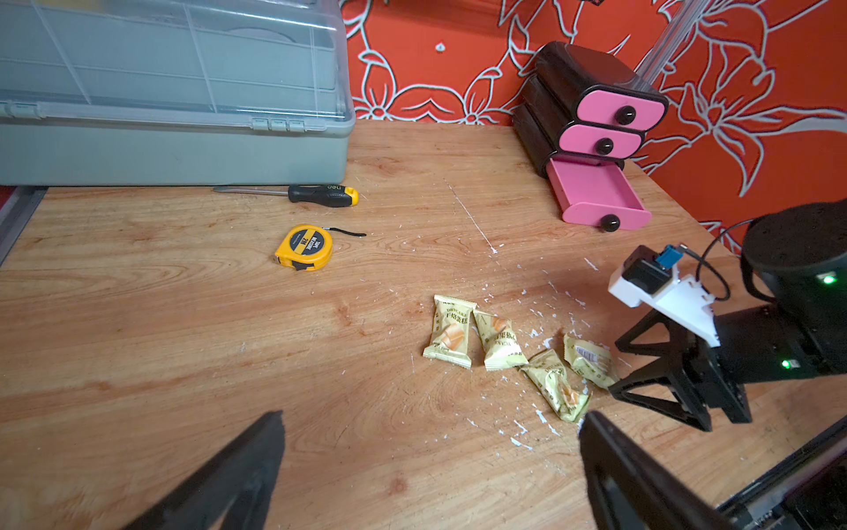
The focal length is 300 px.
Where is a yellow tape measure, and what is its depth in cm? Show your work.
Position in the image: (304, 252)
Edges: (317, 269), (321, 228)
Size in pixels = sqrt((321 - 317)^2 + (269 - 228)^2) = 41 px
True size: about 5.4 cm
Depth = focal length * true size / size in pixels = 300 * 5.4 / 41 = 39.5 cm
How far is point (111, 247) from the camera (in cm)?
33.6
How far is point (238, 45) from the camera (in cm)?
30.9
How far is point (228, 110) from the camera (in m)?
0.34
